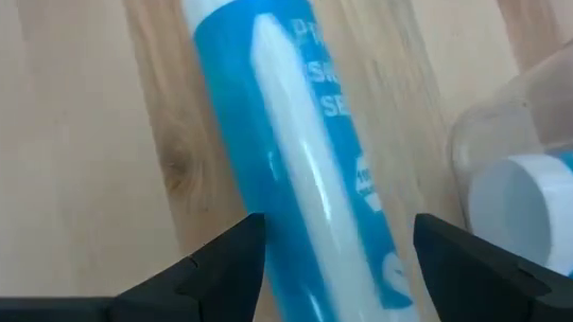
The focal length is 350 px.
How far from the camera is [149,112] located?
13.7 cm

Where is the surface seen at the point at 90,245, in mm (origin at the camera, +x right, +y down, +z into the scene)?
(-73, 32, 133)

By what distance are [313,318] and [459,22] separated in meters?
0.132

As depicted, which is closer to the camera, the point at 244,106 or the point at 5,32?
the point at 244,106

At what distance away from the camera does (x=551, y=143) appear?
0.139 meters

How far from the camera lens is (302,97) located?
0.334 feet

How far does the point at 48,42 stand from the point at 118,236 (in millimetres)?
80

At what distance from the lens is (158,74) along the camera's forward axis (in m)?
0.139

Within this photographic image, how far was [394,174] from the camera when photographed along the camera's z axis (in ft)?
0.449

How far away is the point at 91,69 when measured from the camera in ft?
0.453

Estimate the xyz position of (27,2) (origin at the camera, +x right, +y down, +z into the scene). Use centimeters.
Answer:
(-10.0, -6.1, 14.0)

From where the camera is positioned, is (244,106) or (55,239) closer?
(244,106)

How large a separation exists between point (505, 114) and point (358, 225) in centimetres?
9.2

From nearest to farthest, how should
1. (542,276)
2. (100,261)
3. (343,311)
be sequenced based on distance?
1. (542,276)
2. (343,311)
3. (100,261)

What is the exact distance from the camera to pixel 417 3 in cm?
14.3

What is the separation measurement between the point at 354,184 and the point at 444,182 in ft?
0.191

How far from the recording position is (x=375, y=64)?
0.141 meters

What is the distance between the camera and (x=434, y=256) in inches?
3.48

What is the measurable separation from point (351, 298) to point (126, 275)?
0.088 meters

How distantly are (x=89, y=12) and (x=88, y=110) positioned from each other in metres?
0.039

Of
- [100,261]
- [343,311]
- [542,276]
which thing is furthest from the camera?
[100,261]

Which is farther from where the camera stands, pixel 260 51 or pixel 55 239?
pixel 55 239

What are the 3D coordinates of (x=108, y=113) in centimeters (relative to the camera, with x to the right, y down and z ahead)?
(-6.8, -1.8, 13.7)
